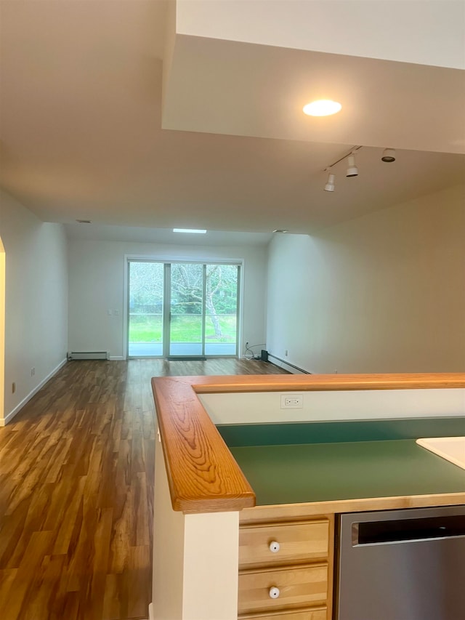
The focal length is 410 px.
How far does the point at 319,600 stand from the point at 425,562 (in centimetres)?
32

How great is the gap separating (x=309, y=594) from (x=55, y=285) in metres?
6.67

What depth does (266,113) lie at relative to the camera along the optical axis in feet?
5.08

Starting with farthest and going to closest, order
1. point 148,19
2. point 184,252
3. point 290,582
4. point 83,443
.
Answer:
point 184,252
point 83,443
point 148,19
point 290,582

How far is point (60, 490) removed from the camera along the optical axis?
2.87 metres

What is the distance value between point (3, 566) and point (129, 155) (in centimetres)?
248

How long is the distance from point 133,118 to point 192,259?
21.6 ft

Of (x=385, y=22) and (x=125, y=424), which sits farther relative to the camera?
(x=125, y=424)

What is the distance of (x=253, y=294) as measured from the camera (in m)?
9.07

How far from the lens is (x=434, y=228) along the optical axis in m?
3.59

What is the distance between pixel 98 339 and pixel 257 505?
305 inches

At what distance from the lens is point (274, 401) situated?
165 centimetres

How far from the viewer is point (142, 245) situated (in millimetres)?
8477

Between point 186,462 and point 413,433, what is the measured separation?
3.78 ft

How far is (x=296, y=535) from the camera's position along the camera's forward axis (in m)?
1.05

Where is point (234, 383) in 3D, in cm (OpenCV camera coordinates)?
(1, 29, 163)

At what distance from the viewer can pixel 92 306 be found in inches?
325

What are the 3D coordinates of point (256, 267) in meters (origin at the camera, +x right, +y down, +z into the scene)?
(0.52, -0.94, 9.05)

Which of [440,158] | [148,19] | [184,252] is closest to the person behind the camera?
[148,19]

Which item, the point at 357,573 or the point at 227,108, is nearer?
the point at 357,573

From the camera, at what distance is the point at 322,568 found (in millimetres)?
1072

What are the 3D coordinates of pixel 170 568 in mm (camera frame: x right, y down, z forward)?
(-163, 678, 1086)

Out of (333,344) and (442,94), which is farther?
(333,344)
